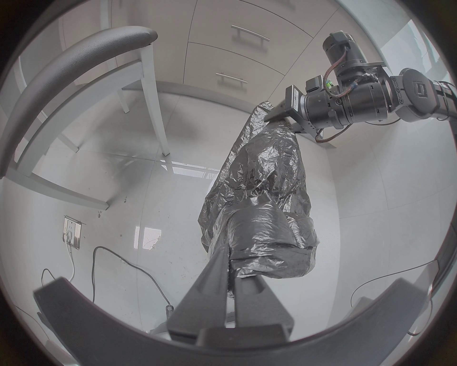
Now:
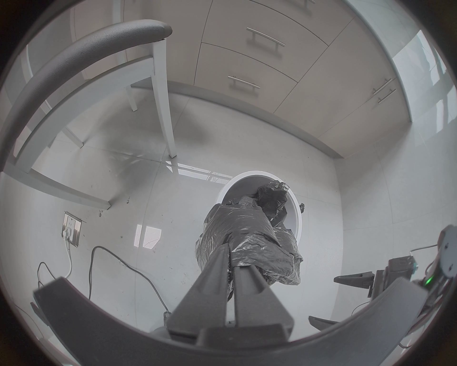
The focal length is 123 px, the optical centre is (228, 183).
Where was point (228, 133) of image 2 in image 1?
[219, 129]
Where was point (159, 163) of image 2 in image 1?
[154, 161]
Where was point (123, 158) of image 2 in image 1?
[118, 159]
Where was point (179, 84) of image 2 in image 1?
[169, 84]
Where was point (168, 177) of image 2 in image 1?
[163, 175]
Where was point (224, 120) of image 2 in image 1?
[215, 116]
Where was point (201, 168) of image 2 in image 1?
[195, 164]
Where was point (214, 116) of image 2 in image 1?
[204, 113]
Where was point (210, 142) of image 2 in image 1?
[201, 138]
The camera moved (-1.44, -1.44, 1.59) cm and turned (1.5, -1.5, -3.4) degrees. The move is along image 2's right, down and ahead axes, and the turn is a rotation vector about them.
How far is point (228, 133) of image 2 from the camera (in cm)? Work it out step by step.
Match in image 1: (219, 129)
Lens distortion: small
Corrected for the turn = (219, 129) rotated by (-1.5, 1.5, 3.4) degrees = (225, 133)
Shift in x = 225 - 228 = -3 px, too small to triangulate
Depth ≈ 61.4 cm
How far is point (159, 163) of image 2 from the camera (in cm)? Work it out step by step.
Match in image 1: (154, 161)
Lens distortion: too large to triangulate
Depth ≈ 46.4 cm
